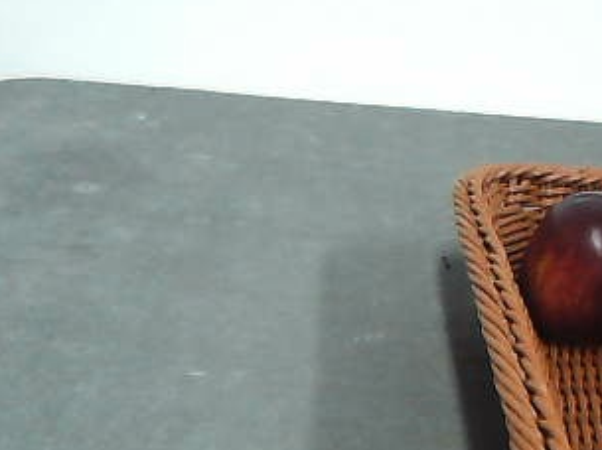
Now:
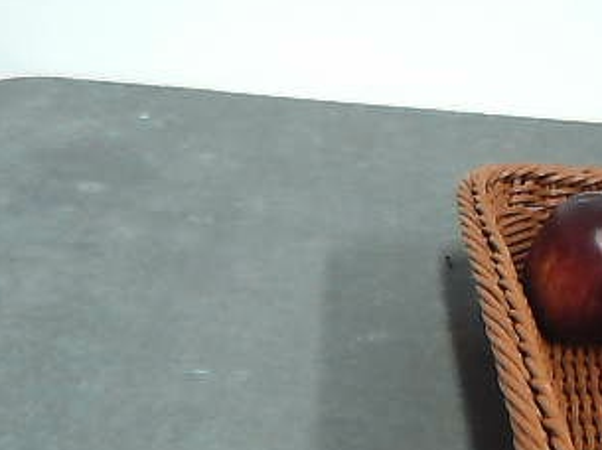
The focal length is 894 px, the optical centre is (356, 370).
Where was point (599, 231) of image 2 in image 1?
[595, 231]
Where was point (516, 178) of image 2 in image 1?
[512, 178]
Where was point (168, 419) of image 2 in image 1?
[165, 421]
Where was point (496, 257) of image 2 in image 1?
[492, 257]
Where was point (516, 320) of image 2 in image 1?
[512, 321]
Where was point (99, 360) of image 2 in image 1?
[96, 362]
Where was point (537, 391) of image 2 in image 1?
[533, 392]
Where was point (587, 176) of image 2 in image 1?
[583, 176]
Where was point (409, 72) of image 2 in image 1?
[406, 72]
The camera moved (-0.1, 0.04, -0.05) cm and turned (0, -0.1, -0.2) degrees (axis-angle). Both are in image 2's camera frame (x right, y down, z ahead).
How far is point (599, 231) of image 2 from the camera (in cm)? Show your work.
In image 1: (595, 231)
Lens distortion: small
Corrected for the turn = (595, 231) rotated by (0, 0.1, 0.2) degrees = (597, 232)
Disparity in x = 597 - 599 = -2 px, too small to triangulate
Depth ≈ 36.8 cm
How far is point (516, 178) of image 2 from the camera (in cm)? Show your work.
In image 1: (512, 178)
Lens distortion: small
Corrected for the turn = (512, 178) rotated by (0, 0.1, 0.2) degrees = (514, 178)
Disparity in x = 514 - 516 = -2 px, too small to triangulate
Depth ≈ 42.8 cm
